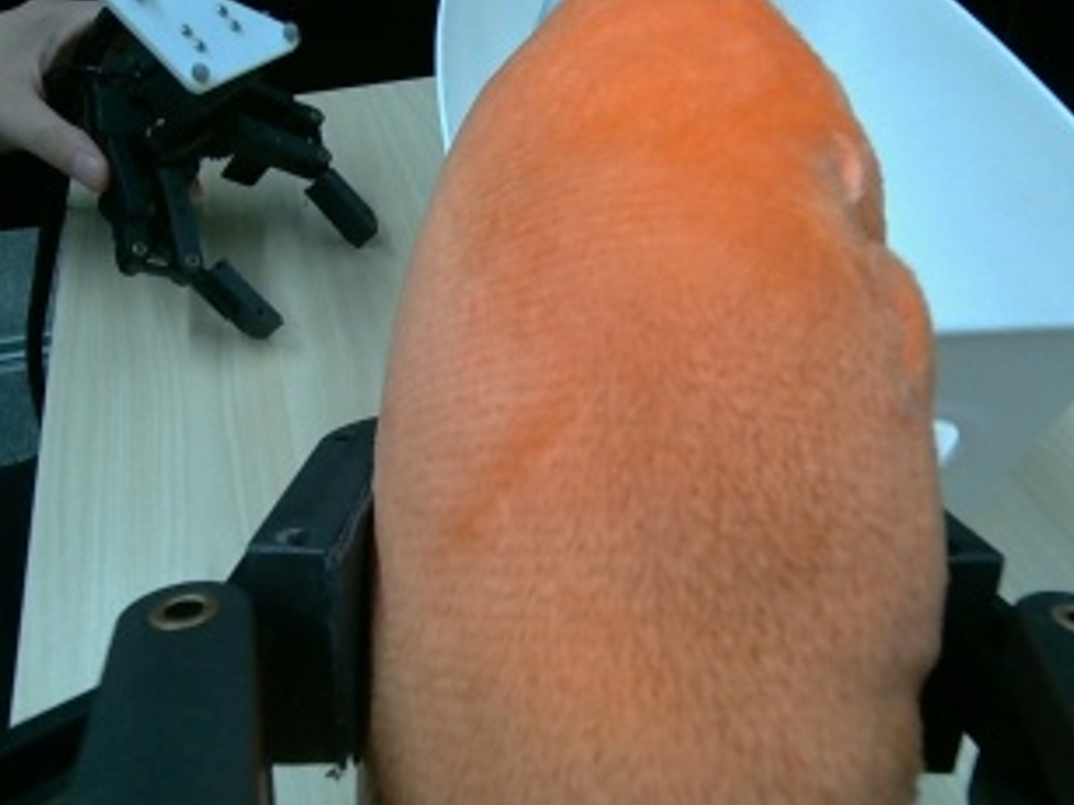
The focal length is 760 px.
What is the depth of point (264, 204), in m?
0.445
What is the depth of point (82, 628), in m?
0.279
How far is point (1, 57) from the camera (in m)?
0.337
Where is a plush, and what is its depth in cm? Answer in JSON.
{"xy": [655, 617], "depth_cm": 5.9}
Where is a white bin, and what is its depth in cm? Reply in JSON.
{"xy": [1037, 246], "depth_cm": 24.1}
